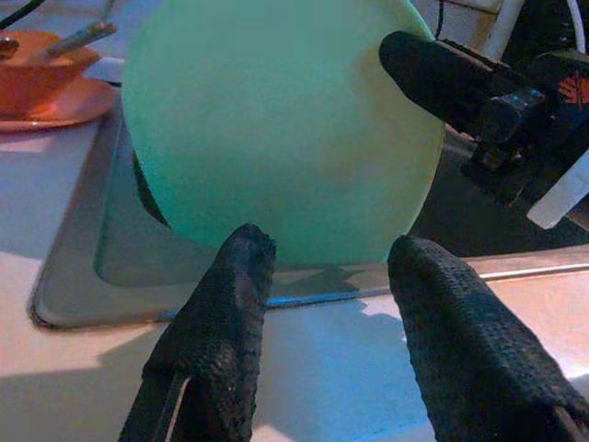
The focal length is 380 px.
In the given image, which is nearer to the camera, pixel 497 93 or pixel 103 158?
pixel 497 93

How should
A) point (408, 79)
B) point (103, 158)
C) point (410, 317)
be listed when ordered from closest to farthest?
point (410, 317), point (408, 79), point (103, 158)

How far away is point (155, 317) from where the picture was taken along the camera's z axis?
0.534 ft

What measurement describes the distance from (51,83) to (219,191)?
250 mm

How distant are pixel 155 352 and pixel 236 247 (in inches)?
1.24

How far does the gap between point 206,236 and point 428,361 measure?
0.167 metres

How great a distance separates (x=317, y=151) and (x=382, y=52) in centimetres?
5.5

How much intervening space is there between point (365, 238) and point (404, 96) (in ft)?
0.249

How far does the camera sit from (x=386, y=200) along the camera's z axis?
0.196 metres

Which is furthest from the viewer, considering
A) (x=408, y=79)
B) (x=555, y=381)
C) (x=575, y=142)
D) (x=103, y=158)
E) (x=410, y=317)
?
(x=103, y=158)

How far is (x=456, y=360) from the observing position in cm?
6.2

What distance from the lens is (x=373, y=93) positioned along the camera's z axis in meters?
0.177

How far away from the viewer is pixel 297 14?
0.547 feet

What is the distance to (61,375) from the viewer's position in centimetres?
13.6

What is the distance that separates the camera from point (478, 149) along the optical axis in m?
0.163

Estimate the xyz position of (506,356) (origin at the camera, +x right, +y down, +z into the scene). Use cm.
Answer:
(3.2, 2.0, 5.8)

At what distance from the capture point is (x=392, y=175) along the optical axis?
0.191 m

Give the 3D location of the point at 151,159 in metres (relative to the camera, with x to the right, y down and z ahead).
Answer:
(-0.082, -0.037, 0.204)

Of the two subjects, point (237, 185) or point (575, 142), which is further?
point (237, 185)

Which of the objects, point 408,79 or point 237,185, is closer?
point 408,79

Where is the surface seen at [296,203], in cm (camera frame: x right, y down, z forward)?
(-0.1, -1.2, 20.2)

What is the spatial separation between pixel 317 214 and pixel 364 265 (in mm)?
41

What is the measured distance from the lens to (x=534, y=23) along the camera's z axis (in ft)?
1.662
